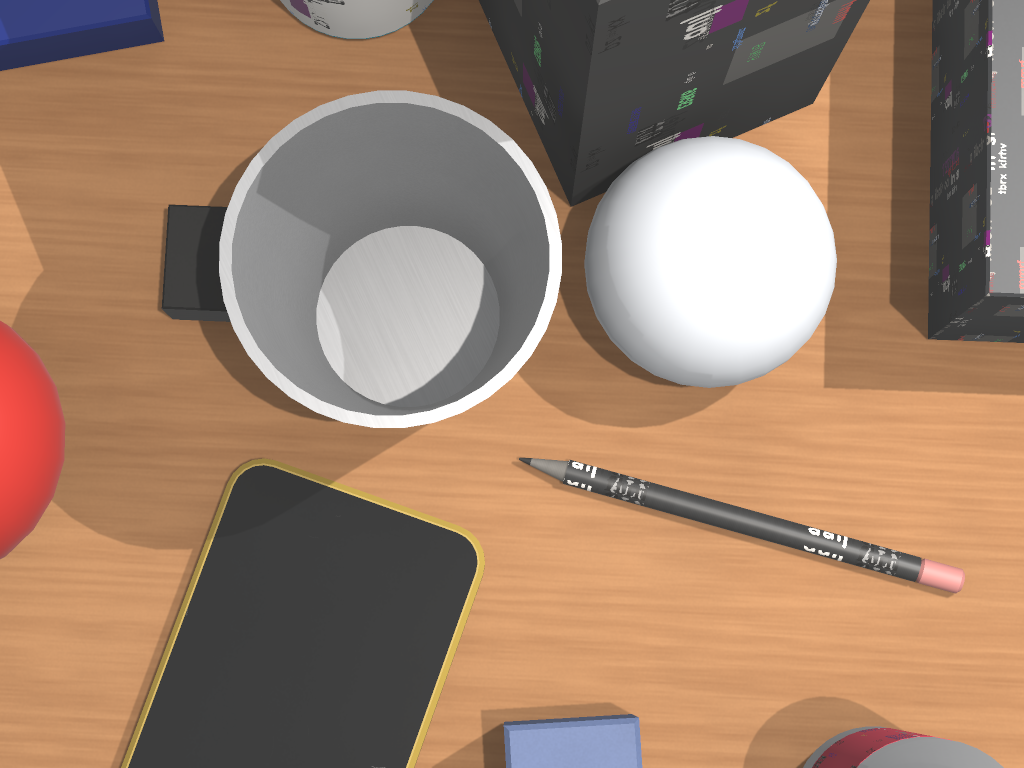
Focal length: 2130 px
From the camera, how far is the ball at [710, 261]?
a: 204.3 cm b: 399.6 cm c: 53.4 cm d: 104.4 cm
c
From the camera, how far is the pen at [752, 523]?
a: 58.5 cm b: 37.3 cm c: 91.6 cm
a
From the camera, how far is the cup at [390, 259]?
a: 59.7 cm b: 91.2 cm
a
From the camera, how far is the point at [544, 317]?
a: 50.5 cm b: 105.2 cm
a
From the camera, how far is the point at [328, 613]?
a: 58.0 cm b: 27.0 cm
a
From the camera, how far is the point at [108, 358]?
a: 32.0 cm b: 59.7 cm c: 111.5 cm
b
